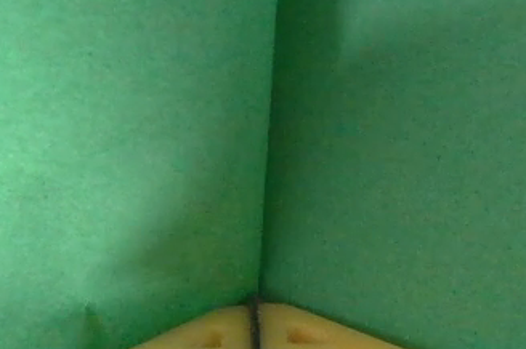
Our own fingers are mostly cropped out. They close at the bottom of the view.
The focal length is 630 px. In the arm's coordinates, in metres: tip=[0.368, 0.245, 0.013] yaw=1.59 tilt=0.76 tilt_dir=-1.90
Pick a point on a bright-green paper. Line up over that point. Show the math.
Bright-green paper: at (509, 184)
Spot straight below the gripper: (262, 331)
Error right in the image ≈ 0.035 m
Error up in the image ≈ 0.030 m
Image right, in the arm's axes = (cos(yaw), sin(yaw)) = (cos(1.59), sin(1.59)) = (-0.019, 1.000)
Image up, in the arm's axes = (-sin(yaw), cos(yaw)) = (-1.000, -0.019)
Move = error right * image right + error up * image up = 0.035 * (-0.019, 1.000) + 0.030 * (-1.000, -0.019) = (-0.031, 0.034) m
Goal = tip + move = (0.368, 0.245) + (-0.031, 0.034) = (0.337, 0.279) m
Distance to move = sqrt((-0.031)^2 + 0.034^2) = 0.046 m
Lined up already (within 0.02 m)? 0.046 >= 0.02, so no
